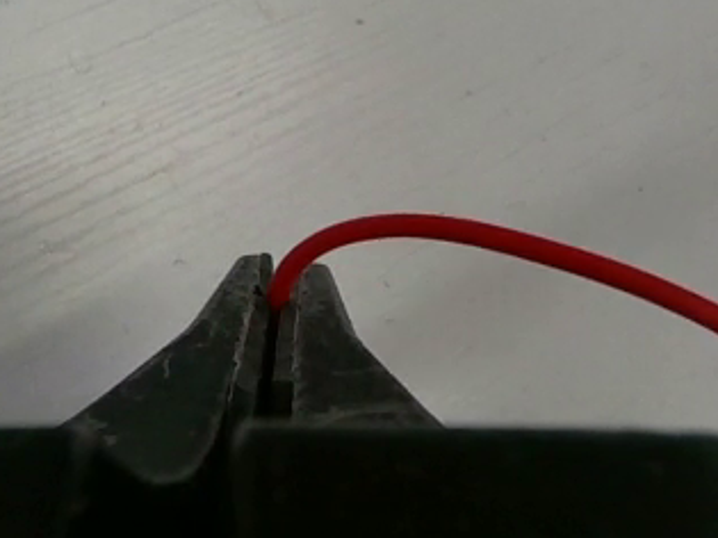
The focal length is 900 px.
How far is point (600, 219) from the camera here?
263 millimetres

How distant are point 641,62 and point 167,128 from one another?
147 mm

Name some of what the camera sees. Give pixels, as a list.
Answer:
- thin red cord (632,288)

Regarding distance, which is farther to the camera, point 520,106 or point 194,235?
point 520,106

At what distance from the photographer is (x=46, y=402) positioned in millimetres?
198

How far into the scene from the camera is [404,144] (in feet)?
0.773

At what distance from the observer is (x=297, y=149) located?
223mm

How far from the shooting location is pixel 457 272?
0.243 m

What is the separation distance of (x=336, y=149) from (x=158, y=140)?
46 mm

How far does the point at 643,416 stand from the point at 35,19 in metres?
0.200

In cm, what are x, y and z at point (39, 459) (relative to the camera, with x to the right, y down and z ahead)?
(-1.3, 0.8, 3.6)

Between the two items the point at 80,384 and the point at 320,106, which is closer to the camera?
the point at 80,384

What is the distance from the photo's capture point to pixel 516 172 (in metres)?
0.251

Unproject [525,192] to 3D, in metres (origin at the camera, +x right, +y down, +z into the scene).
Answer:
(0.046, -0.022, 0.252)

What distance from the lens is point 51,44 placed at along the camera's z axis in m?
0.197

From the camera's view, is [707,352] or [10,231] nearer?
[10,231]

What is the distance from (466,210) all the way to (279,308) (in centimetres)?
13.0

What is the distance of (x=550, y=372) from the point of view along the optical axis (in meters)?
0.256
